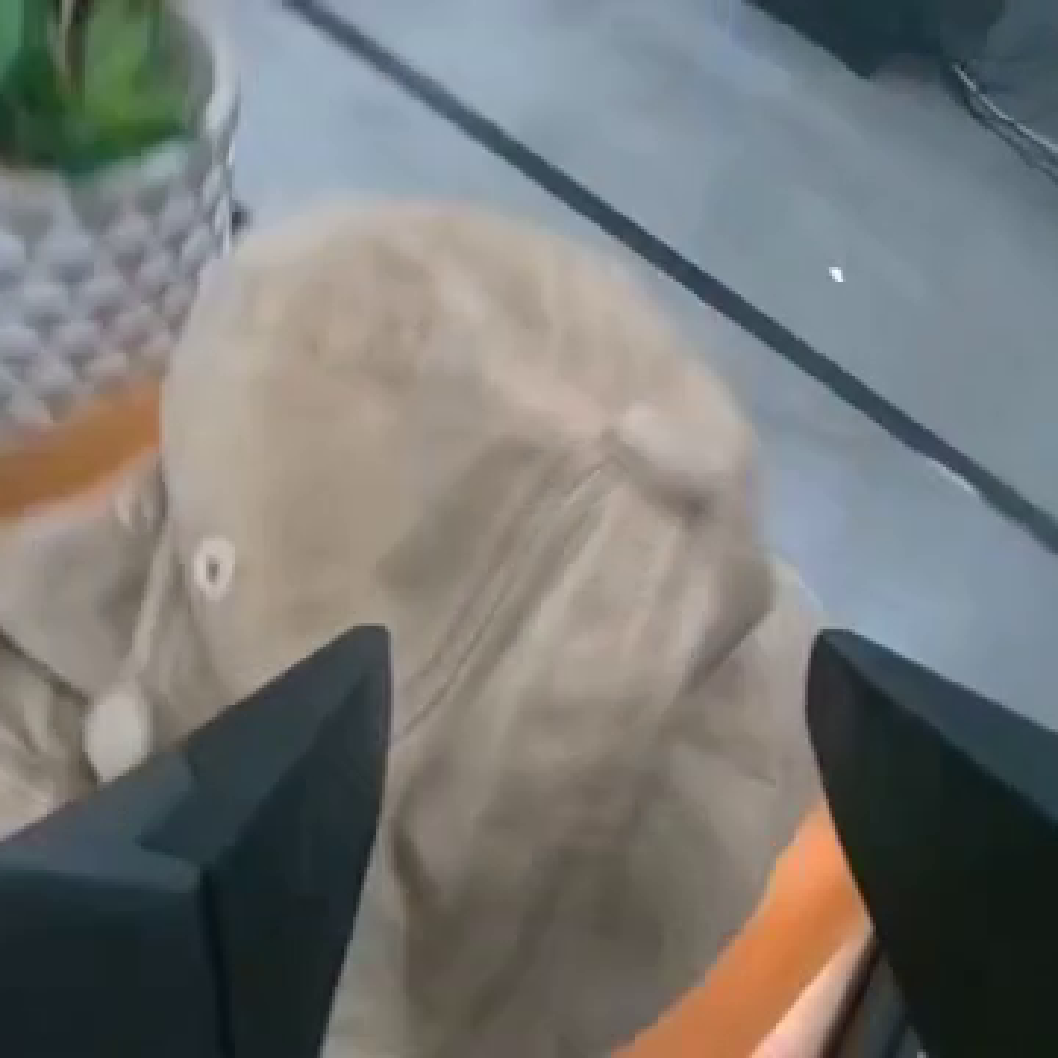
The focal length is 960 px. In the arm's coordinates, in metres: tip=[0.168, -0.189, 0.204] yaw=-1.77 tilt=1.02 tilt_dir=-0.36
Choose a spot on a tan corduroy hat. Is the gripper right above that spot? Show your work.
Tan corduroy hat: pixel (448, 471)
Where the gripper would land: (515, 803)
Gap right in the picture ≈ -0.016 m
Gap up in the picture ≈ 0.048 m
Picture right, in the arm's axes = (cos(yaw), sin(yaw)) = (cos(-1.77), sin(-1.77)) = (-0.198, -0.980)
Picture up, in the arm's axes = (-sin(yaw), cos(yaw)) = (0.980, -0.198)
Move = gap right × picture right + gap up × picture up = -0.016 × (-0.198, -0.980) + 0.048 × (0.980, -0.198) = (0.050, 0.006) m
New position = tip + move = (0.168, -0.189) + (0.050, 0.006) = (0.218, -0.183) m
Length of the move = √(0.050² + 0.006²) = 0.050 m
Lined up (within 0.02 m)? 0.050 ≥ 0.02, so no
